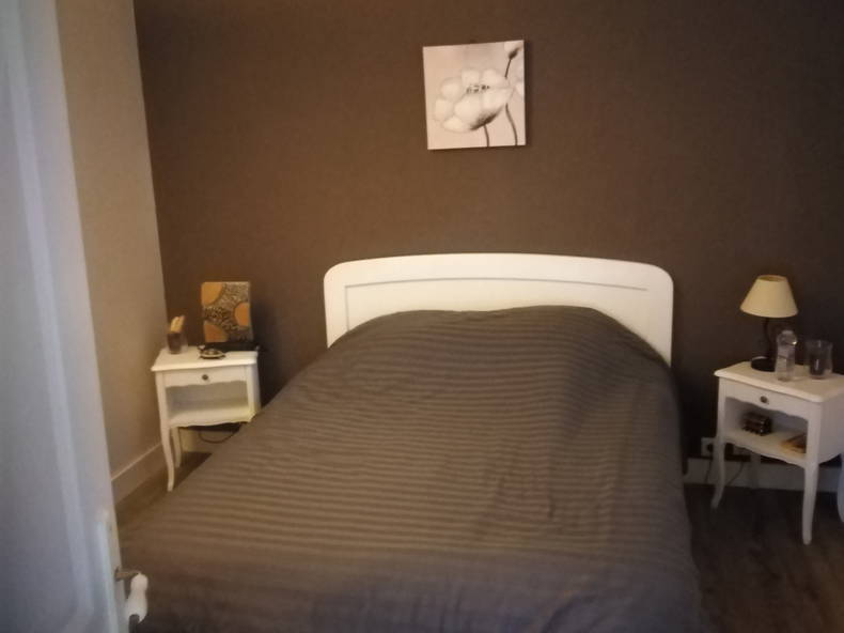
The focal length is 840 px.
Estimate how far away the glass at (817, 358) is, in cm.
315.7
